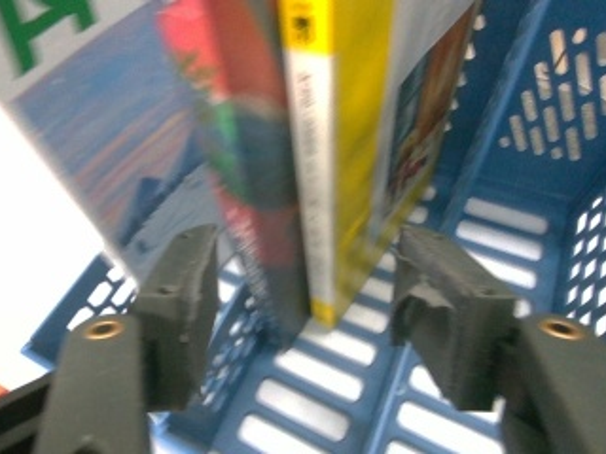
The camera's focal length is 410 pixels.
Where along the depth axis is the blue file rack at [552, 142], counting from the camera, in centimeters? About 27.8 centimeters
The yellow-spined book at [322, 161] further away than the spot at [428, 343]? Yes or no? Yes
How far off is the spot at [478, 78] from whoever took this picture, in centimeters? About 26.2 centimeters
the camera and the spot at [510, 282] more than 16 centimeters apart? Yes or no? Yes
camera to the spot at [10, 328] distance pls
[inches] About 11.2 inches
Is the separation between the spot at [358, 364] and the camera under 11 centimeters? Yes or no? No
